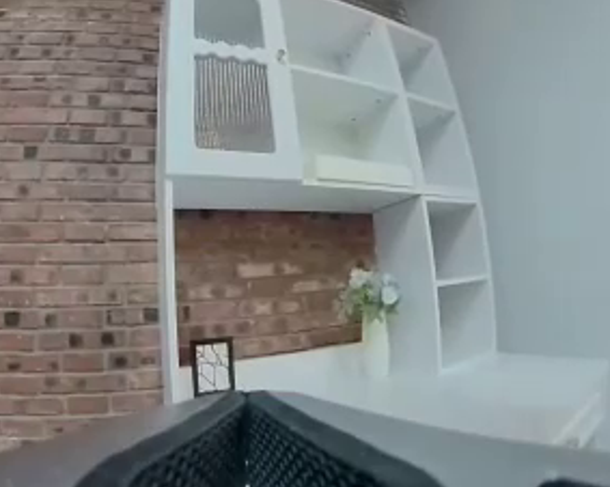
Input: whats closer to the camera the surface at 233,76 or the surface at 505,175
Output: the surface at 233,76
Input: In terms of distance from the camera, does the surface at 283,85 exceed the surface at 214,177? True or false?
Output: true
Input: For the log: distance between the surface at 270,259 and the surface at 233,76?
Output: 550mm
